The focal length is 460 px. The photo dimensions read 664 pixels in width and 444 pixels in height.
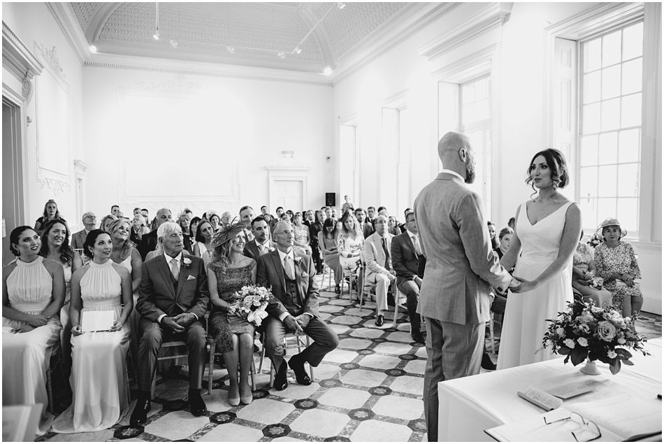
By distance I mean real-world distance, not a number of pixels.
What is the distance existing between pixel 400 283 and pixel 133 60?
12.4 m

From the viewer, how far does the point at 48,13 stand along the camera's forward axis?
9242mm

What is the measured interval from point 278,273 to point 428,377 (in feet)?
6.18

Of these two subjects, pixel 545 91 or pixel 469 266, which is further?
pixel 545 91

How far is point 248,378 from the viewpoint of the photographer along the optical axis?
3.90 m

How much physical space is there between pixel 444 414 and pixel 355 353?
9.36 ft

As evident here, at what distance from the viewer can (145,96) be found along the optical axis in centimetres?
1454

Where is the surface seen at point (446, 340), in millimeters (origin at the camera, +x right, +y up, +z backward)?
(640, -665, -2580)

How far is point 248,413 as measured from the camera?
3.48 meters

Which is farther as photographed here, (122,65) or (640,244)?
(122,65)

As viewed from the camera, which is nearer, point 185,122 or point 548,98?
point 548,98

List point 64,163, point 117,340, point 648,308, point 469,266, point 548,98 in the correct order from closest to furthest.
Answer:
1. point 469,266
2. point 117,340
3. point 648,308
4. point 548,98
5. point 64,163

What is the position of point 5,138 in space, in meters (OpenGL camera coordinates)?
(-5.07, 1.29, -7.15)

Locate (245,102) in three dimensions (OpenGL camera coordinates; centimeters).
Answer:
(-291, 403, -1553)

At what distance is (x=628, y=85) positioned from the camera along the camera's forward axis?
22.5 feet

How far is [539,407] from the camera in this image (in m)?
1.86

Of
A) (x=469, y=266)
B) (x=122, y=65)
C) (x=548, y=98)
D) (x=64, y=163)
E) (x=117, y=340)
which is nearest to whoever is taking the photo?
(x=469, y=266)

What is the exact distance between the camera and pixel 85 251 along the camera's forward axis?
397 centimetres

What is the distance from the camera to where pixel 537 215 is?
307 centimetres

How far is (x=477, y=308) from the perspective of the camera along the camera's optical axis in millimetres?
2496

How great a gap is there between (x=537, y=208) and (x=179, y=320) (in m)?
2.89

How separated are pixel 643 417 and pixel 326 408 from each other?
2.30 m

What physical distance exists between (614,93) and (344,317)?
536cm
